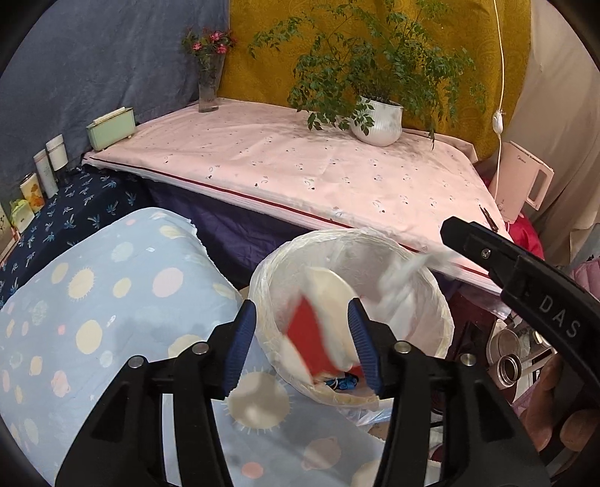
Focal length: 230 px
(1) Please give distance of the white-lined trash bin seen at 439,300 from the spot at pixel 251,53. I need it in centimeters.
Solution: 110.0
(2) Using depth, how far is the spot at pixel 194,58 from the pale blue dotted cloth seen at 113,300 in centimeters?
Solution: 113.4
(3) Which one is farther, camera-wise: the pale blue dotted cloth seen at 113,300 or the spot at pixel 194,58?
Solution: spot at pixel 194,58
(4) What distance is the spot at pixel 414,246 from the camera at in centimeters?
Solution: 32.3
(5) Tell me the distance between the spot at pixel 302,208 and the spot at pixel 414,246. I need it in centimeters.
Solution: 18.8
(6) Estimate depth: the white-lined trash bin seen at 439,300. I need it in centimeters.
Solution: 26.5
